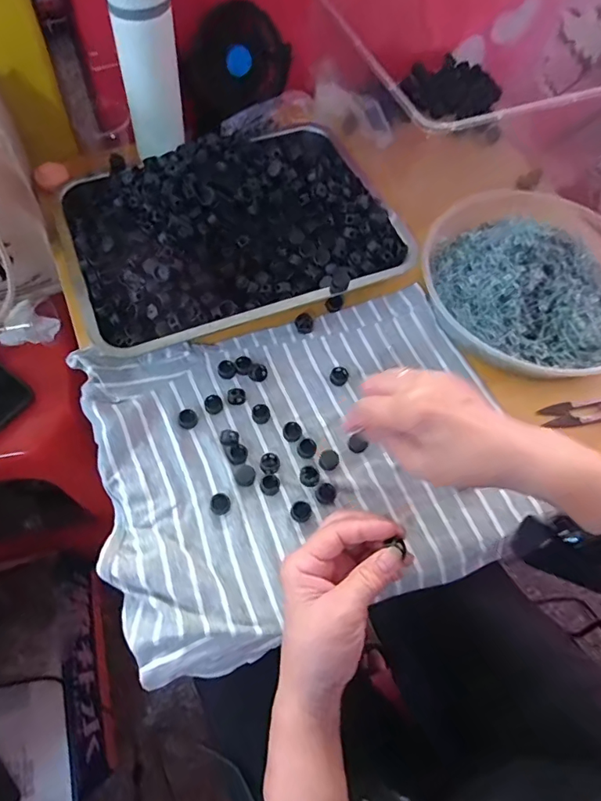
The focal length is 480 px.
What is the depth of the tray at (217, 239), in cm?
50.0
